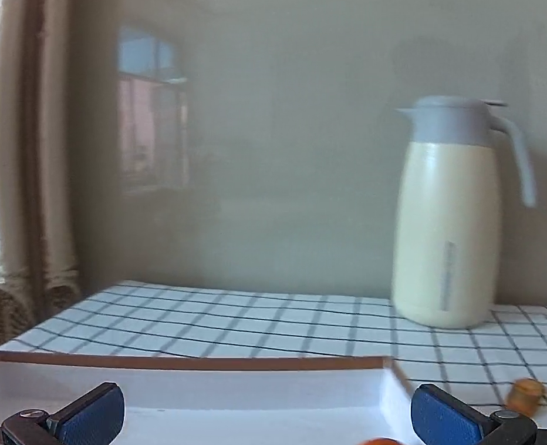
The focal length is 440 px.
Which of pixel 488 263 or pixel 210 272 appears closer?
pixel 488 263

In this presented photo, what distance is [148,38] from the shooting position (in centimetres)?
64.4

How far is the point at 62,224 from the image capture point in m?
0.646

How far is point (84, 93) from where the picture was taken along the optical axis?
682 mm

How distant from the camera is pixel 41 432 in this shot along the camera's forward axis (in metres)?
0.078

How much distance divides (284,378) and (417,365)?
15.5 cm

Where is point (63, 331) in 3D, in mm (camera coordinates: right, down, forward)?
(-248, 122, 461)

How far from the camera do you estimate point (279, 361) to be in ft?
1.020

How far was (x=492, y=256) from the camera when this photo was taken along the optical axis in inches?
18.37

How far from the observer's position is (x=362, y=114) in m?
0.583

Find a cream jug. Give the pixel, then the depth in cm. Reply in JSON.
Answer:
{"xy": [449, 222], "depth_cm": 45.4}

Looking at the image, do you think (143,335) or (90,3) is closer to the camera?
(143,335)

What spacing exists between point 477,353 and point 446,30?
0.429 meters

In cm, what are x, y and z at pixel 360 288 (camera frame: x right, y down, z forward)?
(12.3, 9.2, 60.8)

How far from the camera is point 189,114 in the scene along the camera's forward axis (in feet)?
2.106

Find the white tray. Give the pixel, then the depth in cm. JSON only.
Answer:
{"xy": [176, 367], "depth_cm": 30.6}

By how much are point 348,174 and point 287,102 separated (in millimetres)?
133

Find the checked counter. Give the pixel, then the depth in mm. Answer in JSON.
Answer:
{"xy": [270, 317], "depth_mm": 518}

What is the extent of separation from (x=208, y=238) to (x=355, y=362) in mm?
389

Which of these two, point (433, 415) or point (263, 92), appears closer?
point (433, 415)
